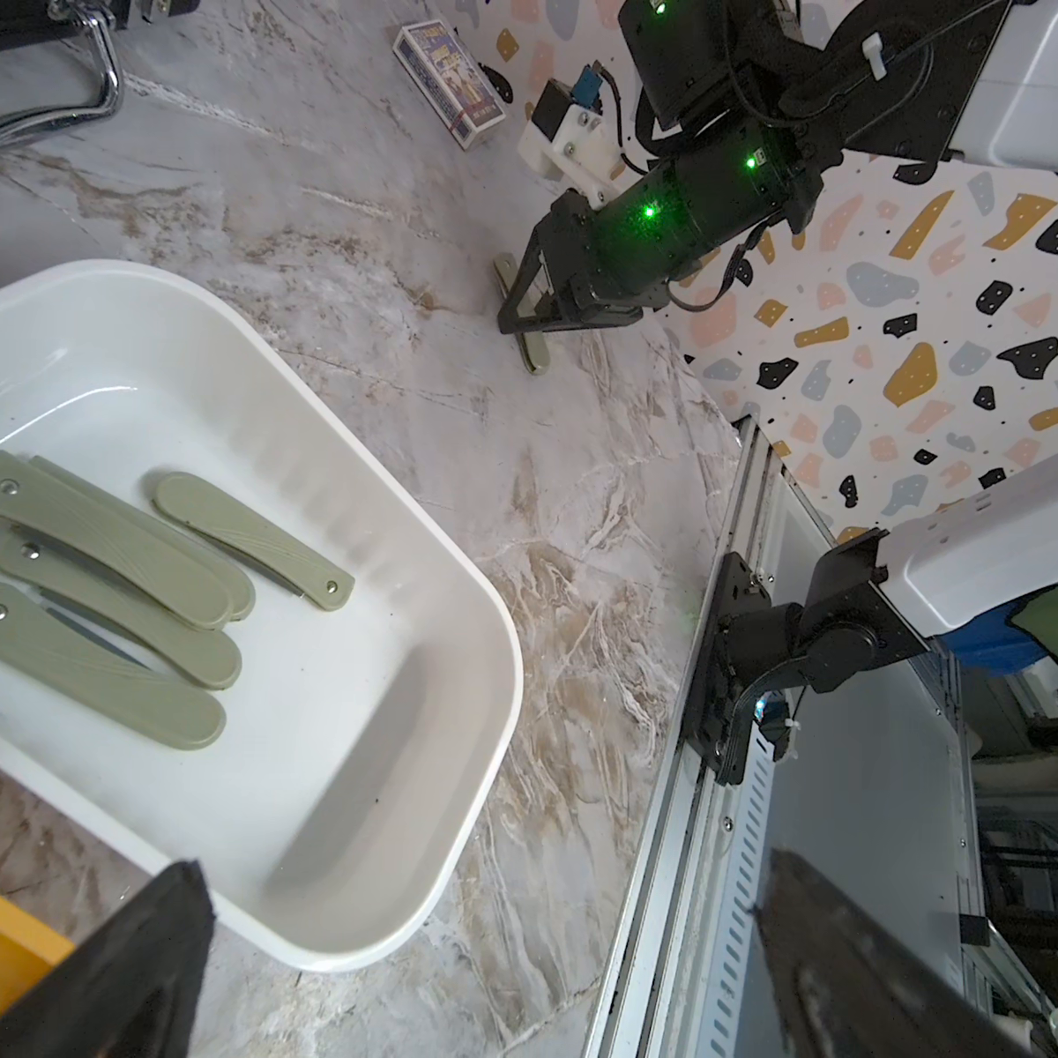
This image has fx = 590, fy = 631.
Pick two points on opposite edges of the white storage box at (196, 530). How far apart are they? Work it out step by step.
Physical size: about 16.1 cm
Opposite edges: (17, 778), (303, 384)
Size in the image = sqrt((303 - 17)^2 + (778 - 384)^2) = 487 px
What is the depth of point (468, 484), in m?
0.387
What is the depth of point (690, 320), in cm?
66.2
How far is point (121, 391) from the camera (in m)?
0.257
